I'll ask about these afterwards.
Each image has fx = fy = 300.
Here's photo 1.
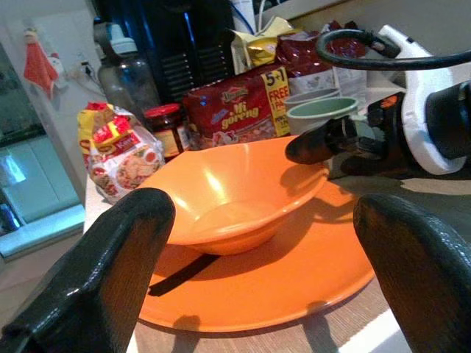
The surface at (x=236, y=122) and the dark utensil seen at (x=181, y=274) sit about 12 inches from each other.
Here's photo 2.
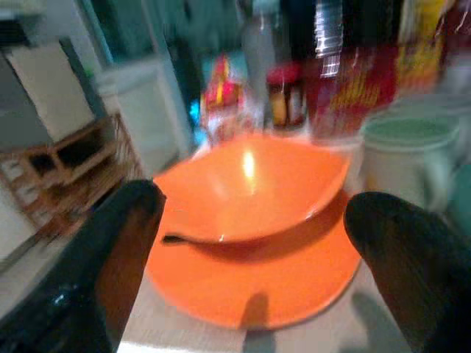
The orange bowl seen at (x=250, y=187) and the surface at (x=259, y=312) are 6 inches apart.
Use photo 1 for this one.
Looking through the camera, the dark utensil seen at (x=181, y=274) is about 9 inches away.
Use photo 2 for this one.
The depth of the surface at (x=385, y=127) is 11 inches.
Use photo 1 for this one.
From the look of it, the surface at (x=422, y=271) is 3 inches from the camera.
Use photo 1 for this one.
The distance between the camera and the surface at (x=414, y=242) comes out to 3 inches.
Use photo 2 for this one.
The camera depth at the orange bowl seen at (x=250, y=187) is 14 inches.
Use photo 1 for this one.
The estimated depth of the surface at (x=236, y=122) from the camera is 19 inches.
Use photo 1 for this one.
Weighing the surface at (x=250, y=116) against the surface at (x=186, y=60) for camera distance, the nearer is the surface at (x=250, y=116).
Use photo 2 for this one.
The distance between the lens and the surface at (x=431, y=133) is 10 inches.
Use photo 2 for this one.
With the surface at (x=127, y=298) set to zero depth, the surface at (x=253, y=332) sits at 5 inches.
